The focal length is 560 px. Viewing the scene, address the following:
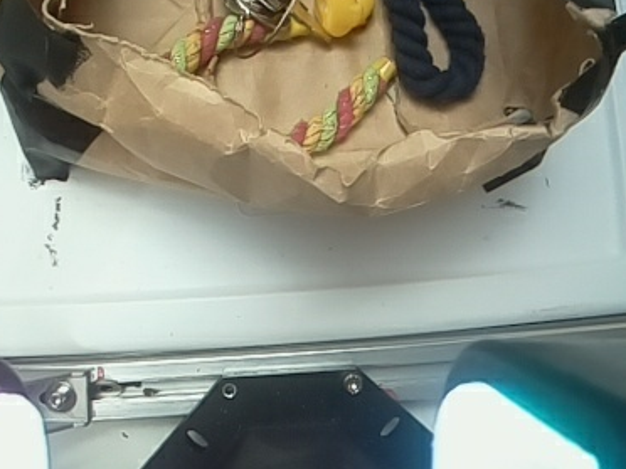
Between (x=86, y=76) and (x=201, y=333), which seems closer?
(x=86, y=76)

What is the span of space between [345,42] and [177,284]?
15.8 centimetres

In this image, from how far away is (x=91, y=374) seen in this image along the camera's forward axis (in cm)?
27.7

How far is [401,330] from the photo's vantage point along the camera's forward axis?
0.984 feet

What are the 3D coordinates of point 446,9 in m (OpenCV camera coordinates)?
(0.070, -0.117, 0.292)

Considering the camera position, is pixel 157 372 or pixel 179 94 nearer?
pixel 179 94

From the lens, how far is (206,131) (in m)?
0.168

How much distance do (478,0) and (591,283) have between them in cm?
16.2

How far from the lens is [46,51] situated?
160 mm

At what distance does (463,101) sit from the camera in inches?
11.84

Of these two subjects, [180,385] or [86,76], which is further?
[180,385]

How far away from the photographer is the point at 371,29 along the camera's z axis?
302 millimetres

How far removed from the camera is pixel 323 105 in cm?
29.8

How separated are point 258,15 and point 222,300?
14.6 centimetres

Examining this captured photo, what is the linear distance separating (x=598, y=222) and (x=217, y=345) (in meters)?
0.212

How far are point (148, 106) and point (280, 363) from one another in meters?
0.168

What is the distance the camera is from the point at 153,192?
0.282 meters

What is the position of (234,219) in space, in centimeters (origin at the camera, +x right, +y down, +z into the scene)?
(-4.0, -0.8, 28.8)

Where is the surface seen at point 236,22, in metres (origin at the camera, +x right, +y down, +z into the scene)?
(-0.037, -0.107, 0.272)

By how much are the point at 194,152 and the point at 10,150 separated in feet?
0.515

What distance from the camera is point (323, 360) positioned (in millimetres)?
295
